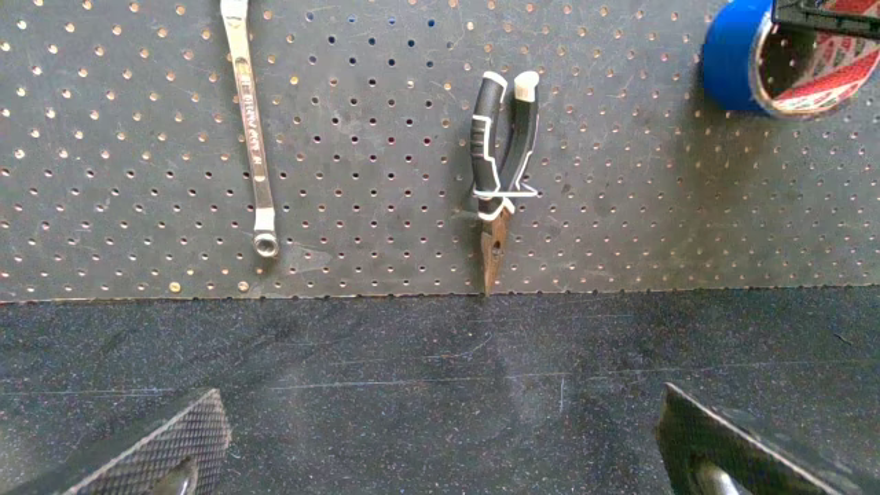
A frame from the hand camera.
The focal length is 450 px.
- Which side of the fingers is the silver wrench on, and how far over? (in mm)
- Left 142mm
- Give the fingertip-relative position of the tape roll, gripper frame. (in mm)
- Right 231mm, up 46mm and forward 279mm
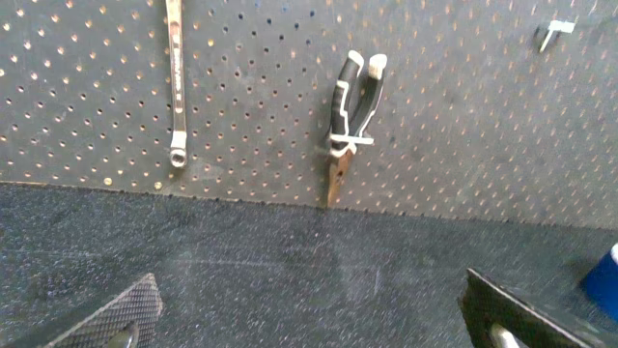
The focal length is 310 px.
- Which side of the fingers is the silver wrench on, and how far over? (in mm)
- Left 131mm
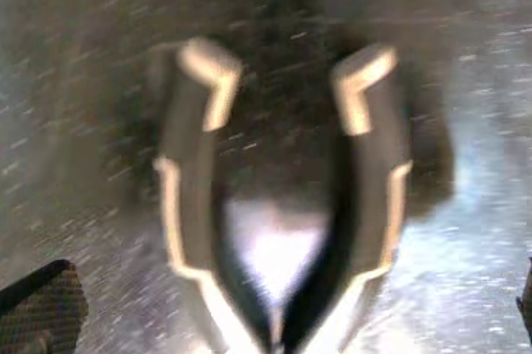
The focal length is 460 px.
- Which side of the fingers is the pliers on, and how far over? (in mm)
- Right 1mm
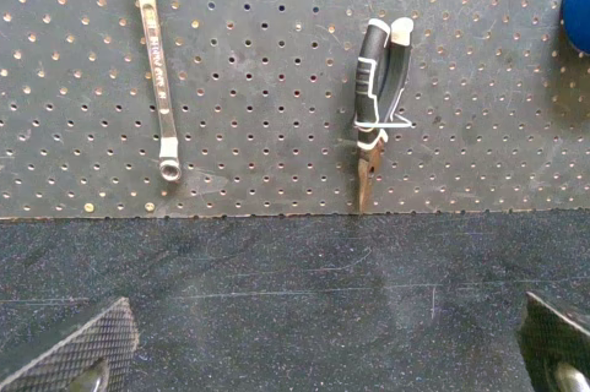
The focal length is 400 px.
- Which side of the fingers is the pegboard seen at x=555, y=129 on, and how far over? (in mm)
- Right 200mm
